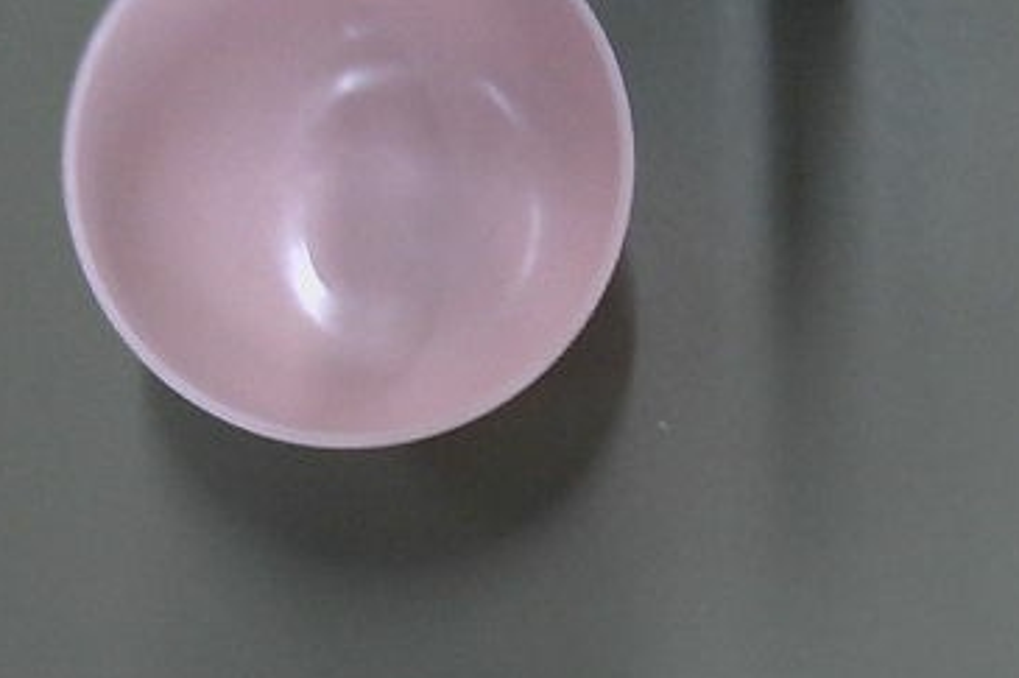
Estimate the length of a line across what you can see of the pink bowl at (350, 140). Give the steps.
Real span ≈ 13.6 cm
Edge pixels: (65, 161), (632, 161)
Span in pixels = 632 - 65 = 567 px
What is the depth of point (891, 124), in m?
0.363
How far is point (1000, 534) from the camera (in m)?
0.357
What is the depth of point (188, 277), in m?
0.336
